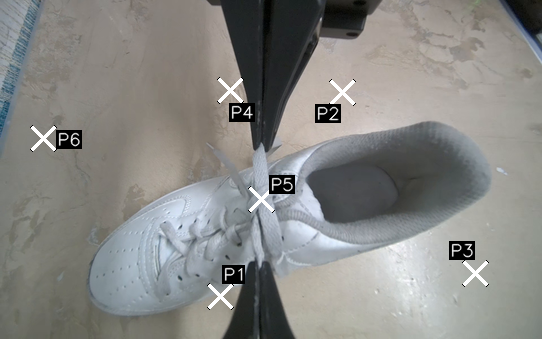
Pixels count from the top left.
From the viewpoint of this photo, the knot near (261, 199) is 101 mm away.
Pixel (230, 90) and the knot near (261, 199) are 194 mm apart.
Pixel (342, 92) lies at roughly 243 mm from the camera.
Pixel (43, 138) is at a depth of 252 mm.
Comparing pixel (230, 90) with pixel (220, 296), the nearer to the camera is pixel (220, 296).
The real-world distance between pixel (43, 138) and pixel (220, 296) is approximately 301 mm.
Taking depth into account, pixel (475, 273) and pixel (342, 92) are 217 mm apart.
